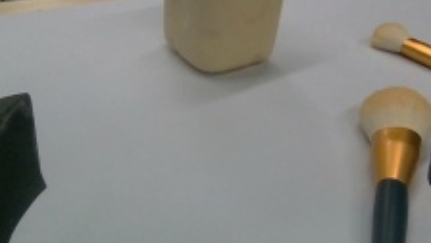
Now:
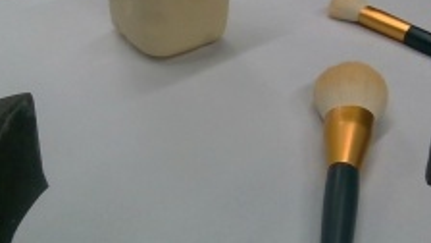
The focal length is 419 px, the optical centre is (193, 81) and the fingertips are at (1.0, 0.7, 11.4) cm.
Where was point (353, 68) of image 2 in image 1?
[400, 92]
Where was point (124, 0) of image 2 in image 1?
[181, 17]
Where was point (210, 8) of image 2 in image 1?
[261, 29]
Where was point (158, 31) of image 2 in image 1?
[212, 48]
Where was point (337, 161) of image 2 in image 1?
[387, 177]
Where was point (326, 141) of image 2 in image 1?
[373, 159]
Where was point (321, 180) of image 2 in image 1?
[369, 196]
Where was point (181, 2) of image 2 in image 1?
[236, 21]
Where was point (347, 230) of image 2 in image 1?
[398, 242]
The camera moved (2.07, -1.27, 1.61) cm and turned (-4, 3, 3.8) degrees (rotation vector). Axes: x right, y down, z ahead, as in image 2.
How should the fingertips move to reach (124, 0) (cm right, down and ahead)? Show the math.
In image 1: (181, 17)
Lens distortion: small
With the camera's turn undone = (181, 17) rotated by (4, -3, -3.8) degrees = (153, -12)
Shift in x = 153 - 124 = 29 px
Pixels from centre = 153 - 193 = -40 px
Depth = (focal length * move right - pixels from centre * move ahead) / shift = (419 * 2.07 - (-40) * 1.61) / 29 = (867.33 - (-64.4)) / 29 = 931.73 / 29 = 32.1 cm
Right of the camera = (x - centre x) * depth / focal length = (124 - 193) * 32.1 / 419 = -5.3 cm
Down from the camera = (y - centre y) * depth / focal length = (0 - 81) * 32.1 / 419 = -6.2 cm
From the fingertips = (right, down, depth) - fingertips = (-5.3, -6.2, 32.1) - (1.0, 0.7, 11.4) = (-6.3, -6.9, 20.7) cm
Between the fingers? no
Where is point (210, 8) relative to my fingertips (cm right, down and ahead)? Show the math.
In image 1: (261, 29)
Lens distortion: small
With the camera's turn undone = (261, 29) rotated by (4, -3, -3.8) degrees = (235, -4)
Shift in x = 235 - 210 = 25 px
Pixels from centre = 235 - 193 = 42 px
Depth = (focal length * move right - pixels from centre * move ahead) / shift = (419 * 2.07 - 42 * 1.61) / 25 = (867.33 - 67.62) / 25 = 799.71 / 25 = 32.0 cm
Right of the camera = (x - centre x) * depth / focal length = (210 - 193) * 32.0 / 419 = 1.3 cm
Down from the camera = (y - centre y) * depth / focal length = (8 - 81) * 32.0 / 419 = -5.6 cm
From the fingertips = (right, down, depth) - fingertips = (1.3, -5.6, 32.0) - (1.0, 0.7, 11.4) = (0.3, -6.3, 20.6) cm
Between the fingers? no
